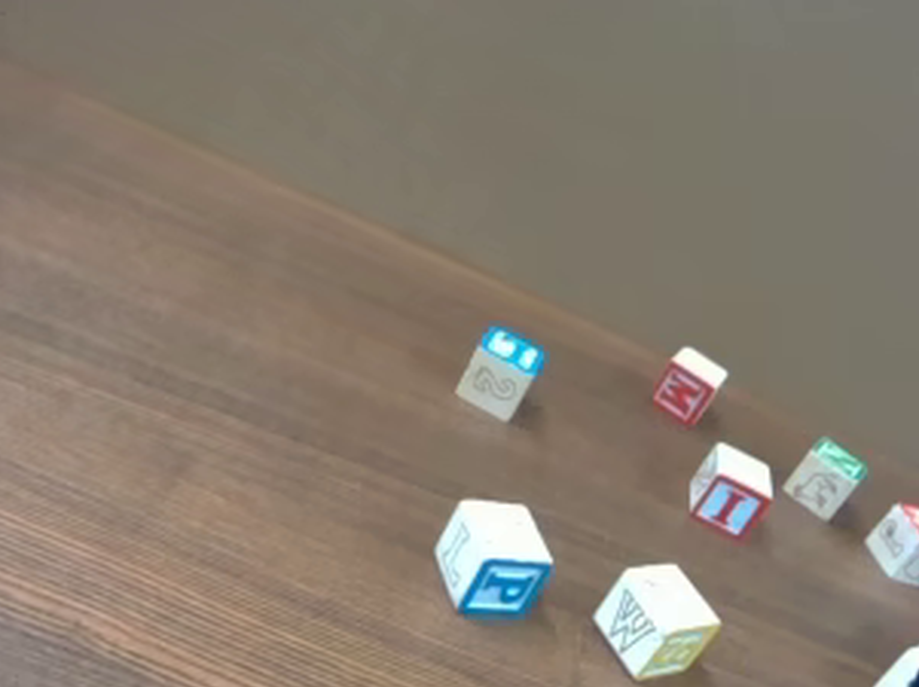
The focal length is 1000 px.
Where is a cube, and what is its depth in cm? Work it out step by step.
Location: (657, 621)
Endpoints: (620, 579), (689, 665)
Apparent size = √((689 − 620)² + (665 − 579)²) = 110 px
Physical size ≈ 4.4 cm
Depth = focal length × physical size ÷ apparent size = 1000 × 4.4 ÷ 110 = 40.0 cm
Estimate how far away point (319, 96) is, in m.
0.593
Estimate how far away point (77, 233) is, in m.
0.479
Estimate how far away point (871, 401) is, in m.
0.645
